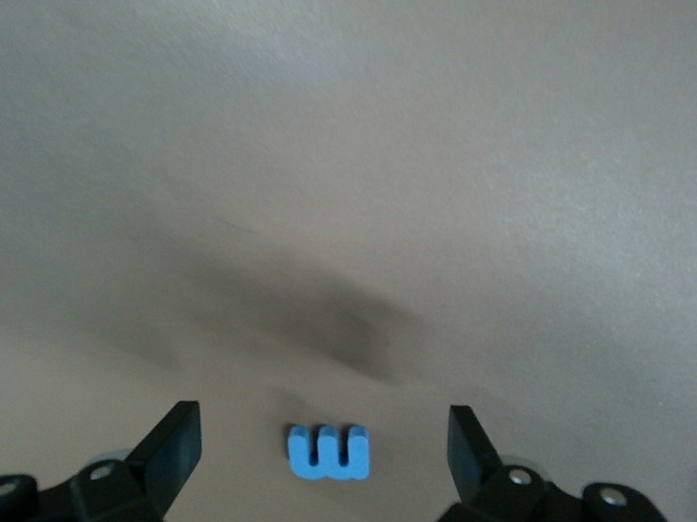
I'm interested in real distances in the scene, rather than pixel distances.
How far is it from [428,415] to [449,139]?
12.0 cm

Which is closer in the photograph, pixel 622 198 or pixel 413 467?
pixel 622 198

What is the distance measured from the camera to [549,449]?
0.192 m

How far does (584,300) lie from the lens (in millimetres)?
172

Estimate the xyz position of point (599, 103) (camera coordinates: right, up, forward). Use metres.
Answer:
(0.090, 0.059, 0.153)

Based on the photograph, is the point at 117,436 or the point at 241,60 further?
the point at 117,436

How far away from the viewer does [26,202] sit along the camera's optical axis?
174 mm

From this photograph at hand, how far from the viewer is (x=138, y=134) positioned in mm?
164

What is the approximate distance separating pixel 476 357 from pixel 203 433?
132 mm

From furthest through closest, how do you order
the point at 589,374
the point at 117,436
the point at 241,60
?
the point at 117,436 → the point at 589,374 → the point at 241,60

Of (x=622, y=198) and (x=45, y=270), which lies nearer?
(x=622, y=198)

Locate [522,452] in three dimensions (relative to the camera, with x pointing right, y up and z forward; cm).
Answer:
(7.8, -8.6, 19.3)

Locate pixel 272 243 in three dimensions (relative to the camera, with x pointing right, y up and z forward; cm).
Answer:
(-3.2, 0.9, 17.3)

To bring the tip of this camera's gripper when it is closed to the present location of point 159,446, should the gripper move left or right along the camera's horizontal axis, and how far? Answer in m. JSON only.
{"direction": "left", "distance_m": 0.044}

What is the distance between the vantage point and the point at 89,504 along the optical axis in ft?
0.300

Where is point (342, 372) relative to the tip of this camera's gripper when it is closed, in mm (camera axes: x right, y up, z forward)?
(6, 15, 23)

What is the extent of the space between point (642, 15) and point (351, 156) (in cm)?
11.1

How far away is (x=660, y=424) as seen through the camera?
0.609 ft

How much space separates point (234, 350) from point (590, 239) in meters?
0.155

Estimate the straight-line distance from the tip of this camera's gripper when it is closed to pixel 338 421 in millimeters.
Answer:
31

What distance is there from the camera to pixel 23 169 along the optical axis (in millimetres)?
170

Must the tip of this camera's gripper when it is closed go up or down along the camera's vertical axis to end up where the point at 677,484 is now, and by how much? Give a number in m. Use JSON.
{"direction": "down", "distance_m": 0.039}

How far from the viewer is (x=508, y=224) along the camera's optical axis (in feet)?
0.544

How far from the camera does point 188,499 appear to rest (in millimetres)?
210

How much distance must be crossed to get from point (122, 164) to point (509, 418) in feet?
0.645

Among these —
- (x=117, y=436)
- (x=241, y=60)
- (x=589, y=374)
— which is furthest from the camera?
(x=117, y=436)

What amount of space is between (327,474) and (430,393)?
62 mm
